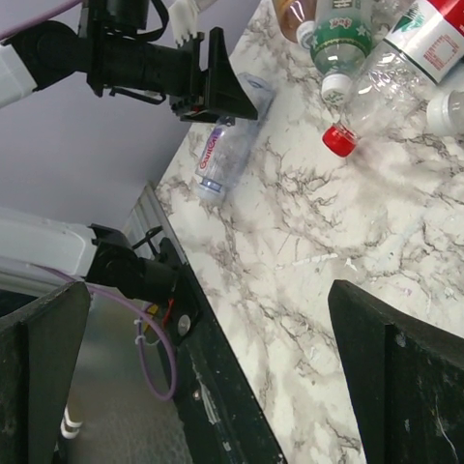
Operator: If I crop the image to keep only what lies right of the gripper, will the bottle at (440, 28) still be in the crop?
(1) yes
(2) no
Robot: (1) yes
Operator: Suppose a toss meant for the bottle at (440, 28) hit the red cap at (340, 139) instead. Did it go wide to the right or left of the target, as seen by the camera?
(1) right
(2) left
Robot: (2) left
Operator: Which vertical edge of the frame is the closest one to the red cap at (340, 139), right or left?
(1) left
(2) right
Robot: (2) right
